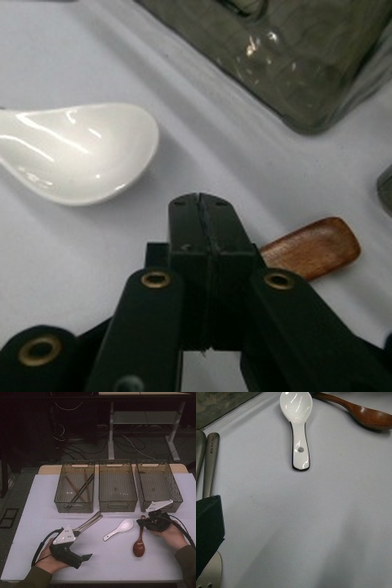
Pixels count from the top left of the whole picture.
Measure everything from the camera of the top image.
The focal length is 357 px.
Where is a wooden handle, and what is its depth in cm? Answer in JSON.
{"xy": [314, 245], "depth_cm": 11.0}
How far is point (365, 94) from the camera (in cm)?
13.2
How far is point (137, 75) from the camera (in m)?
0.153
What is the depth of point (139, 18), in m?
0.170
